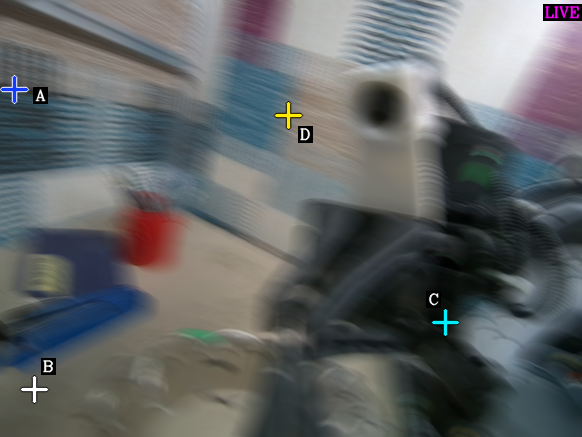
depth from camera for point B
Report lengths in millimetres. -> 272
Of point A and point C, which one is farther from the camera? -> point A
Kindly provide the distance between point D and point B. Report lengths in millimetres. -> 644
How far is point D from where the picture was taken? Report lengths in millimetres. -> 652
